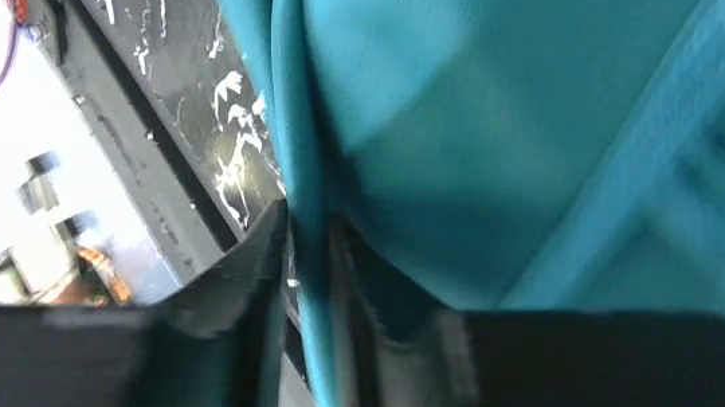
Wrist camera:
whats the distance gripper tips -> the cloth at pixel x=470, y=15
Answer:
2.8 inches.
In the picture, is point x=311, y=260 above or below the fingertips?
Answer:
Below.
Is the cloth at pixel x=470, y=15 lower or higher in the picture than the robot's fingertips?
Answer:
Higher.
